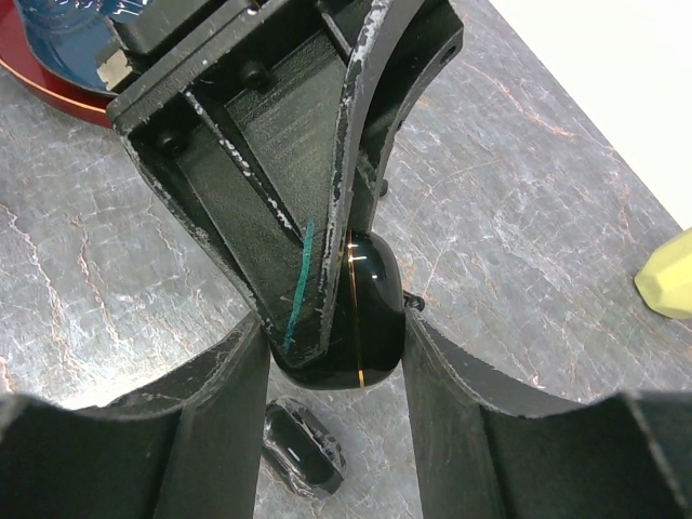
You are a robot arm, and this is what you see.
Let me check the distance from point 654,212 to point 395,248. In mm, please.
372 mm

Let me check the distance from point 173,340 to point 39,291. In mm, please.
94 mm

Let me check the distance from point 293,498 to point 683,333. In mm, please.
422 mm

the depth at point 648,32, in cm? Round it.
54 cm

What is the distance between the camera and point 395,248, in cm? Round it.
38 cm

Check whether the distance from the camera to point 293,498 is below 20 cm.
no

